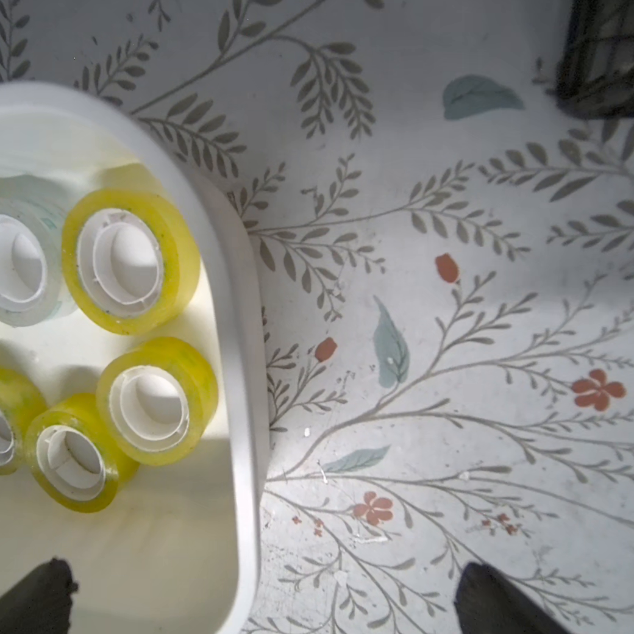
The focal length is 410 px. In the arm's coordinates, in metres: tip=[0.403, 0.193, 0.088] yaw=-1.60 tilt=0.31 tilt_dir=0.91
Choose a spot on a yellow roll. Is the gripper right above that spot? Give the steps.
Yellow roll: pixel (81, 467)
Spot straight below the gripper: (322, 427)
Gap right in the image ~ -0.117 m
Gap up in the image ~ -0.032 m
Image right, in the arm's axes = (cos(yaw), sin(yaw)) = (cos(-1.60), sin(-1.60)) = (-0.029, -1.000)
Image up, in the arm's axes = (-sin(yaw), cos(yaw)) = (1.000, -0.029)
Move = gap right * image right + gap up * image up = -0.117 * (-0.029, -1.000) + (-0.032) * (1.000, -0.029) = (-0.029, 0.118) m
New position = tip + move = (0.403, 0.193) + (-0.029, 0.118) = (0.374, 0.311) m
Length of the move = sqrt((-0.029)**2 + 0.118**2) = 0.122 m
Lined up (within 0.02 m)? 0.122 >= 0.02, so no
